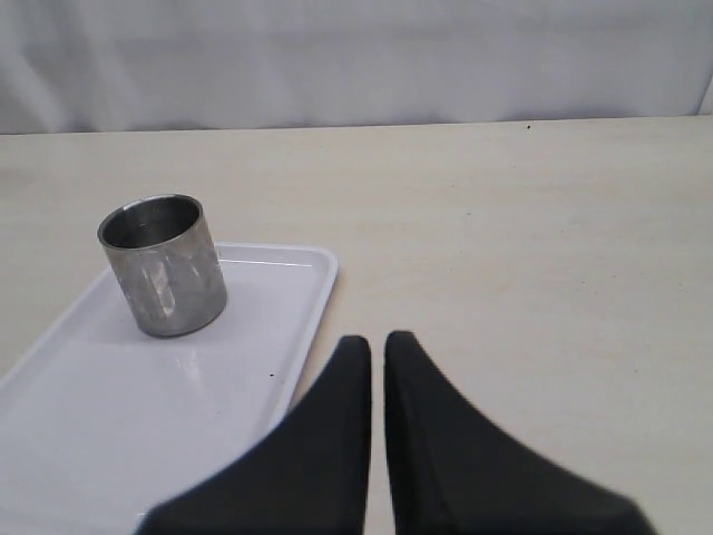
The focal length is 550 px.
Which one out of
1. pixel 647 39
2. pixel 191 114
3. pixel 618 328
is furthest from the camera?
pixel 191 114

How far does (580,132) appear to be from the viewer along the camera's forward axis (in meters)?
0.662

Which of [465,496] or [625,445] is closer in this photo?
[465,496]

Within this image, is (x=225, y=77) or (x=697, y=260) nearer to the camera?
(x=697, y=260)

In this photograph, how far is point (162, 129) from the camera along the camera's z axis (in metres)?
0.783

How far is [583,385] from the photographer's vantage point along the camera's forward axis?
1.149 feet

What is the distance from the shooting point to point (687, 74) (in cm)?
64.6

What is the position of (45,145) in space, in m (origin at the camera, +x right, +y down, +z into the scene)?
(-0.398, -0.129, 0.712)

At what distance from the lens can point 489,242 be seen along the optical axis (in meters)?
0.484

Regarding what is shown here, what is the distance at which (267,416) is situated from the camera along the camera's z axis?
1.123 feet

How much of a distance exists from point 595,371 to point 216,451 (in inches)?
9.57

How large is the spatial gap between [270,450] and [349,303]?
0.357 meters

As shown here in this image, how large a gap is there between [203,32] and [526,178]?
437 mm

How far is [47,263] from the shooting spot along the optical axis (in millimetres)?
494

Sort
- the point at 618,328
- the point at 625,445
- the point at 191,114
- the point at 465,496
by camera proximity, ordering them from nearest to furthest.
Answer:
the point at 465,496 < the point at 625,445 < the point at 618,328 < the point at 191,114

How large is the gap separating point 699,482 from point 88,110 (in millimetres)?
813

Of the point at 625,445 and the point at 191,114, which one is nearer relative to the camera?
the point at 625,445

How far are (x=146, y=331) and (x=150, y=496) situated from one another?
0.136 meters

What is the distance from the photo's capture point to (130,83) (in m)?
0.760

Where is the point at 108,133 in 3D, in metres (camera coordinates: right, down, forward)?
(-0.332, -0.152, 0.745)

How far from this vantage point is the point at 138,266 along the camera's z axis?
36.7 centimetres

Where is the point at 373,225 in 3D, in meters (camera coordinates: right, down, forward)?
(0.017, -0.019, 0.519)

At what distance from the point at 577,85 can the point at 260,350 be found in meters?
0.510
